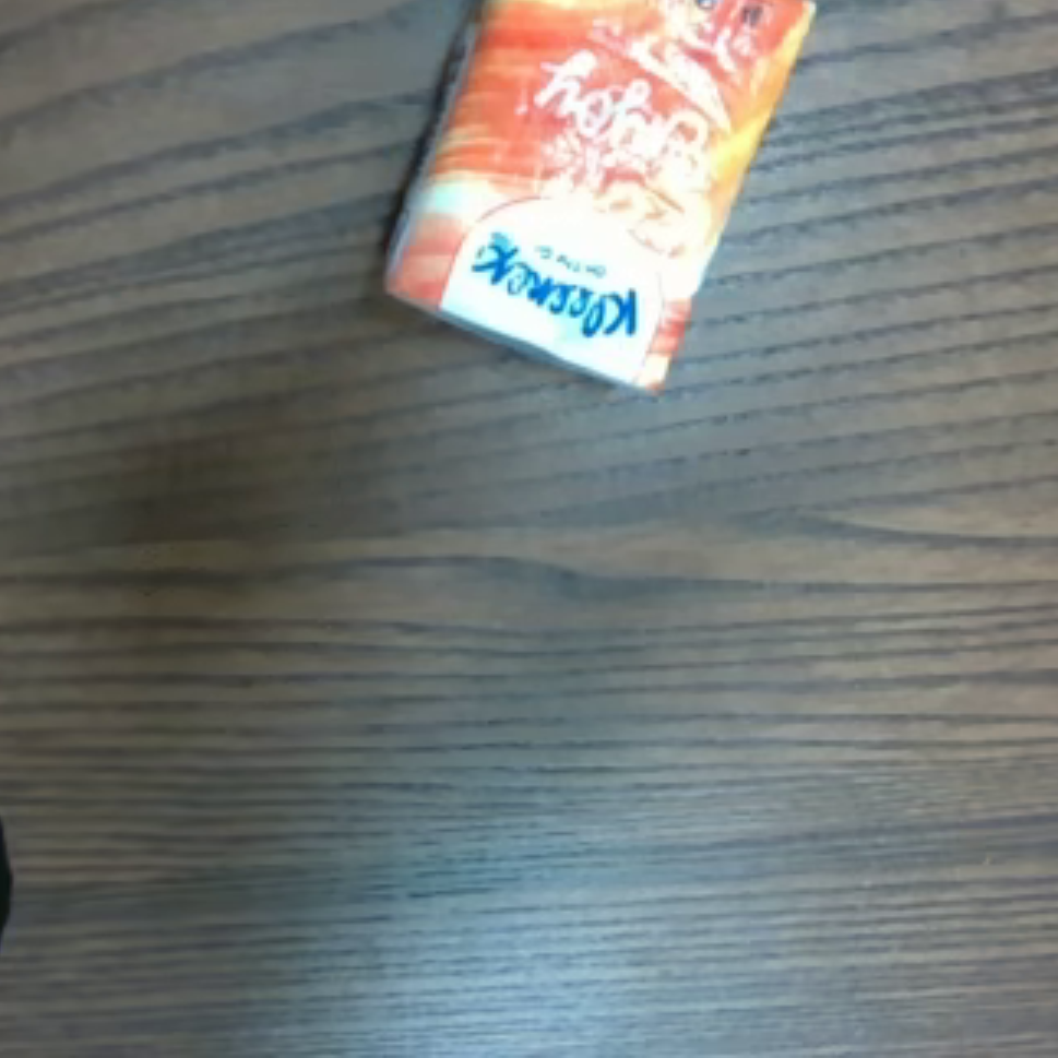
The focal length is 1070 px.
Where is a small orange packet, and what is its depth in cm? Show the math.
Pixel: (630, 44)
Endpoints: (454, 78), (737, 193)
Span in the image = sqrt((737 - 454)^2 + (193 - 78)^2) = 305 px
Real span: about 5.2 cm
Distance = focal length * real span / span in the image = 1070 * 5.2 / 305 = 18.2 cm
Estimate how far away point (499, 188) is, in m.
0.18
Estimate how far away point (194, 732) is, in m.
0.22
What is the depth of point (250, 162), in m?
0.21
